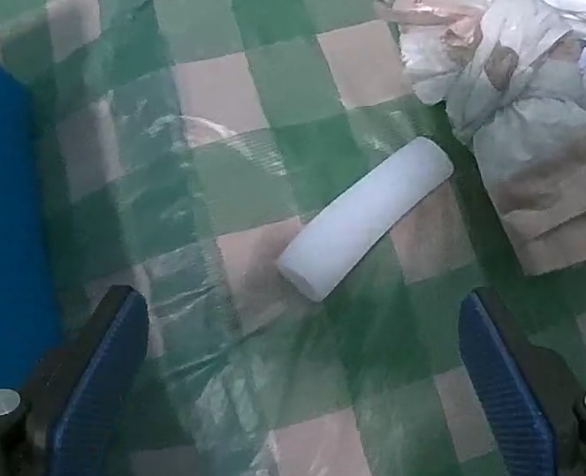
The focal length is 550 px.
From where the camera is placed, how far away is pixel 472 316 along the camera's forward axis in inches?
4.15

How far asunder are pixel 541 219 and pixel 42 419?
0.152 metres

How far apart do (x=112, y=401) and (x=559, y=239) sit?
0.141 metres

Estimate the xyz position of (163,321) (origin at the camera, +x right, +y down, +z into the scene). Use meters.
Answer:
(-0.045, 0.031, 0.188)

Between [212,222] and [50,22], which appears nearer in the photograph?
[212,222]

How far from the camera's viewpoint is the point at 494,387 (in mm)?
92

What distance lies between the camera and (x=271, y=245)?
18.8 cm

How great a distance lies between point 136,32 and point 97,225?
3.17 inches

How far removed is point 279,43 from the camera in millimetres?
204

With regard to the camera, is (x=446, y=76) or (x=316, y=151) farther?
(x=316, y=151)

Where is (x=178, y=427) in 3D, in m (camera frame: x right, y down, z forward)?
(-0.040, 0.069, 0.183)

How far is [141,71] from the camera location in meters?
0.202

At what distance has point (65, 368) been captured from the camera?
8.6 centimetres

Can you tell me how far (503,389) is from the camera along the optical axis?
8.8 cm

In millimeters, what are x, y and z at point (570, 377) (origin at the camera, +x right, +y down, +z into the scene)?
(47, 25, 82)

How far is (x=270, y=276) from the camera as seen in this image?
0.186 meters

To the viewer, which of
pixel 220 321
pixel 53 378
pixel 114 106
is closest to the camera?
pixel 53 378

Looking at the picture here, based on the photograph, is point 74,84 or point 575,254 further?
point 74,84

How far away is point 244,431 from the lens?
17.6 centimetres

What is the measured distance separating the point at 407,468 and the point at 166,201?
0.421 feet

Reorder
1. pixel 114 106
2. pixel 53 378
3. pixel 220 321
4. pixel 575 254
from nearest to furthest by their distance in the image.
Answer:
pixel 53 378
pixel 575 254
pixel 220 321
pixel 114 106

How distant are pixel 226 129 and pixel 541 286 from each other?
133 mm

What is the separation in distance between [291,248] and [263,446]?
0.068 meters
